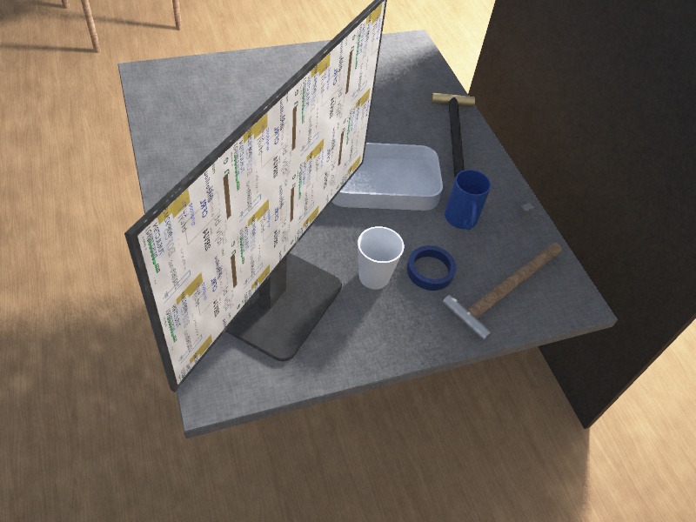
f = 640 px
Distance from the tray at (394, 179) to the hammer at (455, 123)? Reply in plain English. -> Looks like 0.24 metres.
How far is the cup at (378, 250) from where the picture was taken? Reply in plain English. -> It's 1.28 metres away.
Estimate depth: the hammer at (455, 123). Reply in plain English. -> 1.58 metres from the camera.
Let me know the depth of pixel (142, 436). Reply in plain English. -> 1.75 metres.
Find the depth of the monitor at (259, 213). Reply in plain English. -> Somewhere near 0.94 metres.
For this photo, is pixel (396, 76) or pixel (370, 197) closer to the camera? Reply in plain English. -> It looks like pixel (370, 197) is nearer.
